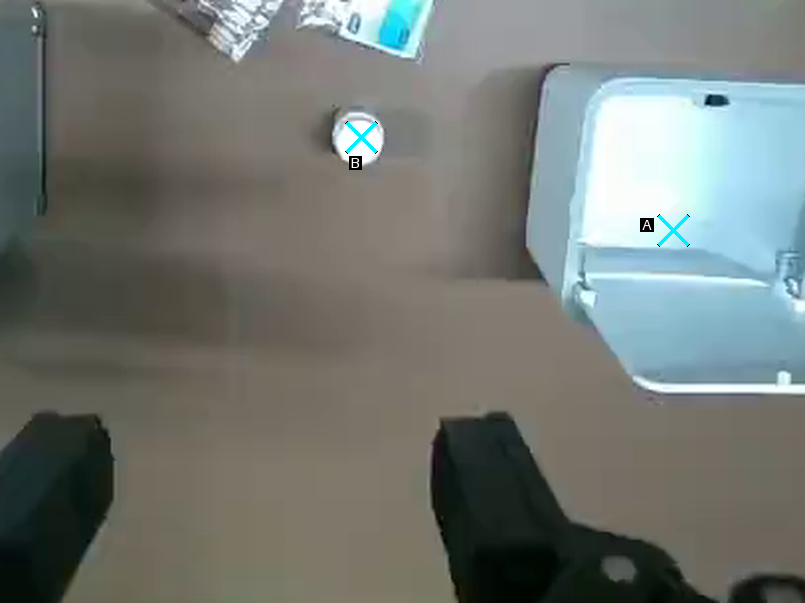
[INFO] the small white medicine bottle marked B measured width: 34 millimeters
